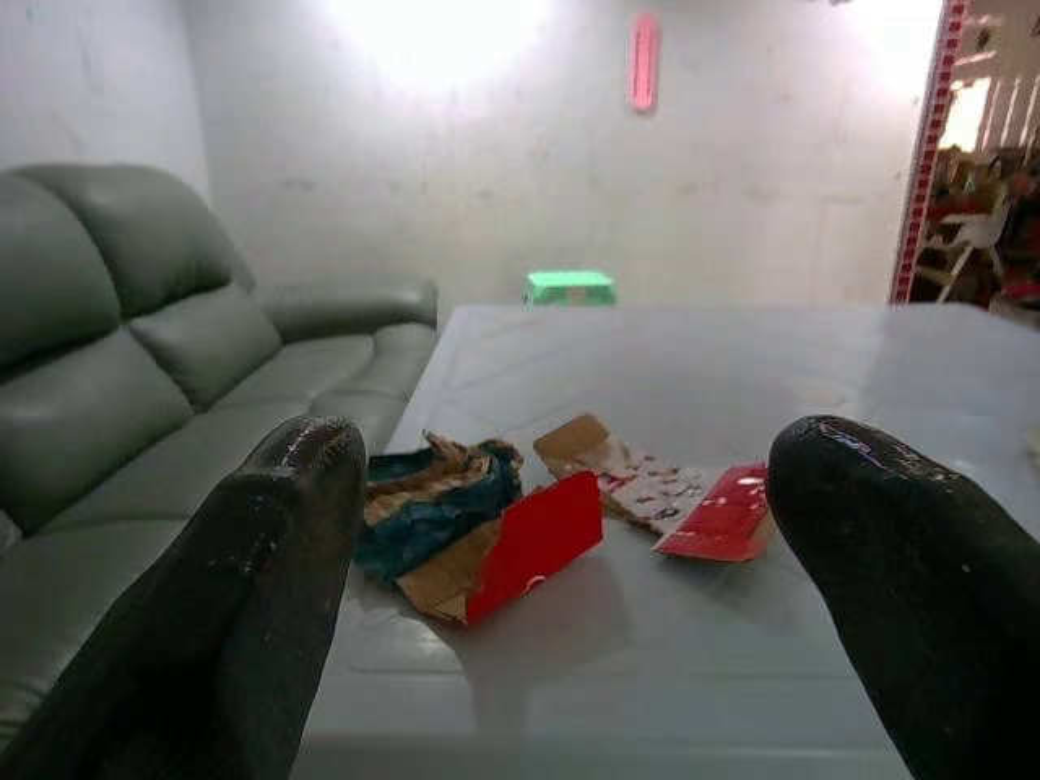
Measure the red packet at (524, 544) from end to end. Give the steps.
True size ~ 11.4 cm
Edge pixels: (422, 611), (598, 497)
Apparent size = sqrt((598 - 422)**2 + (611 - 497)**2) = 210 px
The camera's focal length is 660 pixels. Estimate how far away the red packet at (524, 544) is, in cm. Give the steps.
Depth = focal length * true size / apparent size = 660 * 11.4 / 210 = 35.8 cm
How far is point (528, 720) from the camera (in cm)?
27.6
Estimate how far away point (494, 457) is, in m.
0.425
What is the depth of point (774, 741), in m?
0.268
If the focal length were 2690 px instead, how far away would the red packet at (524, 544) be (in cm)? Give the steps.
Depth = focal length * true size / apparent size = 2690 * 11.4 / 210 = 146.0 cm
